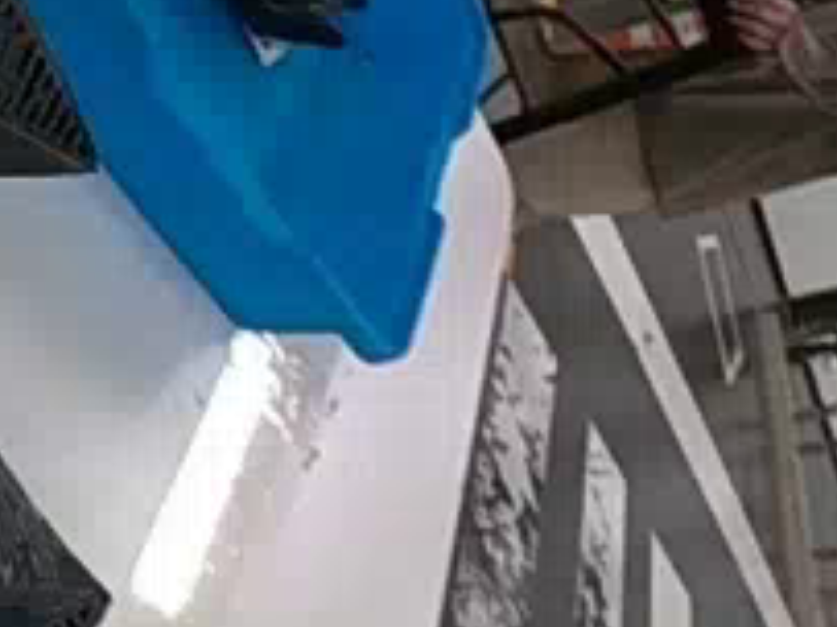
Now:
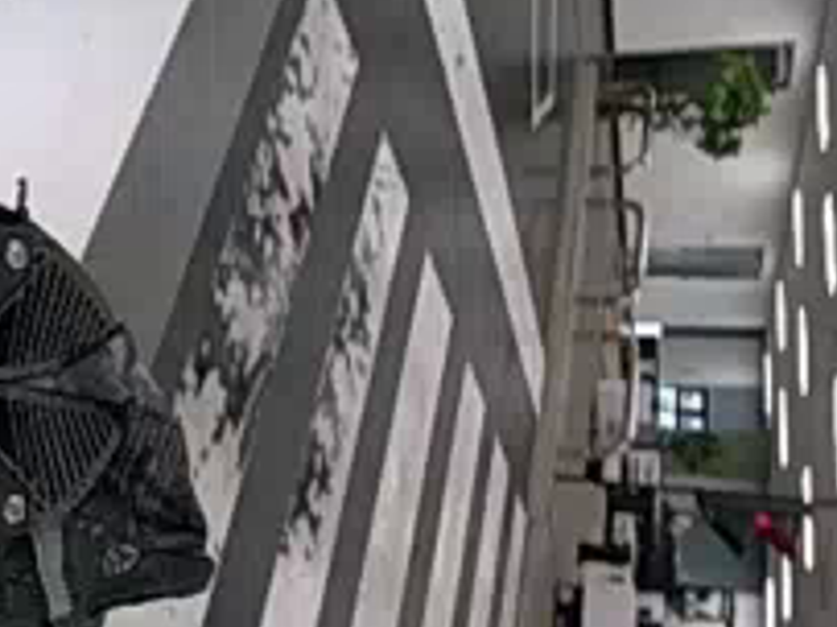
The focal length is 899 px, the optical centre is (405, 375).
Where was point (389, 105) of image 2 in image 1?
[590, 393]
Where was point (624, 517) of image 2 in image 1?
out of view
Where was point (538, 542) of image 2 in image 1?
out of view
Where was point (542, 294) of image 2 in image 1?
[775, 556]
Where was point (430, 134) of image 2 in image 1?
[633, 413]
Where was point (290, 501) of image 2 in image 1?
out of view
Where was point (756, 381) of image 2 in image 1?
out of view
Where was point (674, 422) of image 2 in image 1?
out of view
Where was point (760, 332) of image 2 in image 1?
out of view
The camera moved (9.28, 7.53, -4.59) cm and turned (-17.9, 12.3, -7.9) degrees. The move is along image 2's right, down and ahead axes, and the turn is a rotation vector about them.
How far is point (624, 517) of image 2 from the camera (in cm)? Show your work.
In image 1: out of view, so can't triangulate
Depth: about 925.5 cm
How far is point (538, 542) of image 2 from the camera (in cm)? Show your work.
In image 1: out of view, so can't triangulate
Depth: about 684.7 cm
